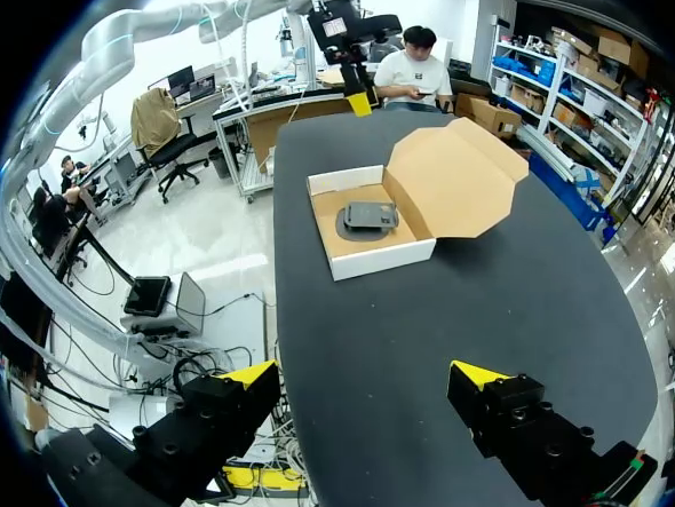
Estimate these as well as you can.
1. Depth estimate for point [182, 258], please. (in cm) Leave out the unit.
141.6
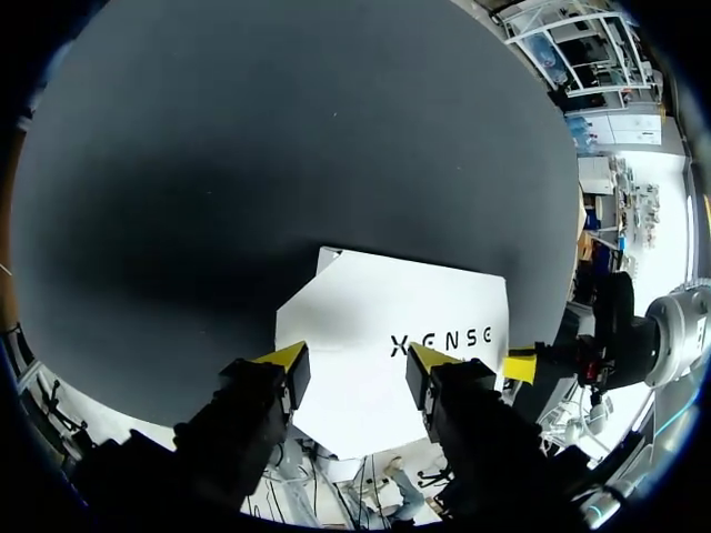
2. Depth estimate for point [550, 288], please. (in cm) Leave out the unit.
37.6
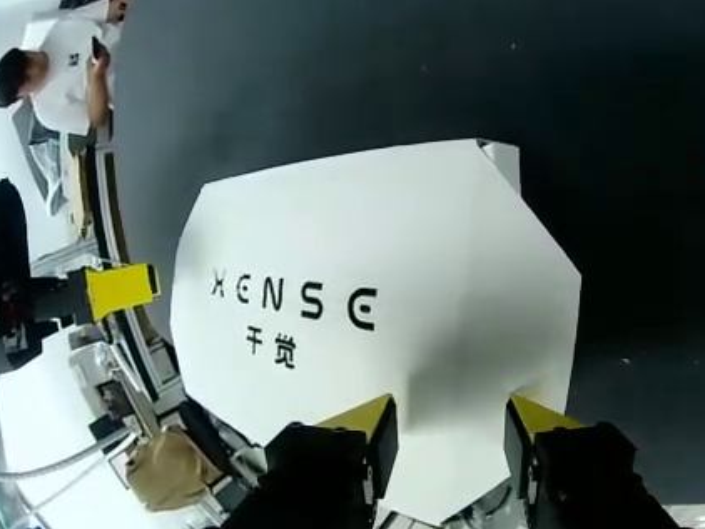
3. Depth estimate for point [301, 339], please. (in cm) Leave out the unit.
16.4
